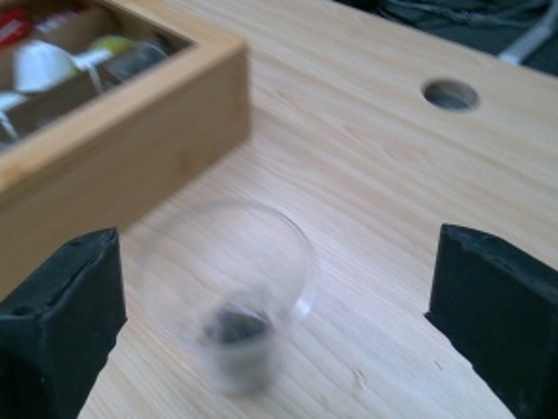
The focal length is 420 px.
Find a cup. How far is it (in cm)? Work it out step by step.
Position in the image: (42, 61)
Endpoints: (14, 66), (75, 66)
Size in the image = 75 - 14 = 61 px
Physical size ≈ 4.3 cm
Depth = focal length × physical size / size in the image = 420 × 4.3 / 61 = 29.6 cm
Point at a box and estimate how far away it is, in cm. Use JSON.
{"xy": [90, 166], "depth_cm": 23.9}
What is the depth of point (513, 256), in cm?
7.8
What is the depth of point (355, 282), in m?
0.263
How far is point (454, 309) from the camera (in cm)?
8.9
